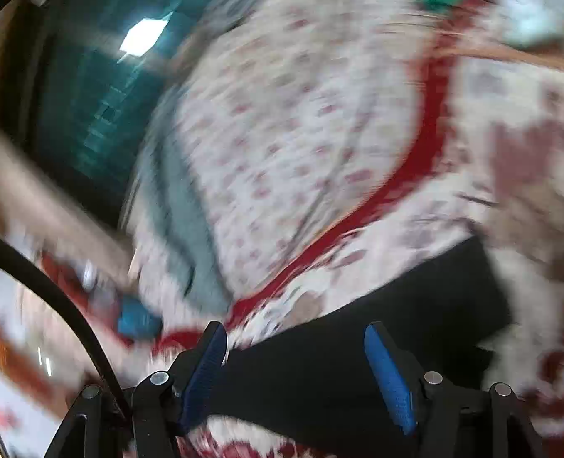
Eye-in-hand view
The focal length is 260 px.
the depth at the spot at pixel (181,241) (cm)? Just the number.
79.4
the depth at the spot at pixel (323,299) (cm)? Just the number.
33.1
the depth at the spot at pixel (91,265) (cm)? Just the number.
112.8
